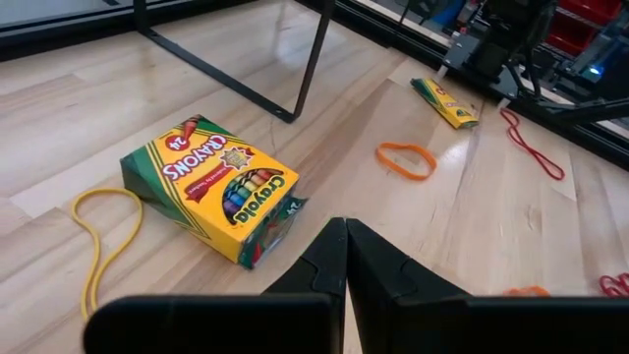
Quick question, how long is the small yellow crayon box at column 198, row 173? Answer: 112 millimeters
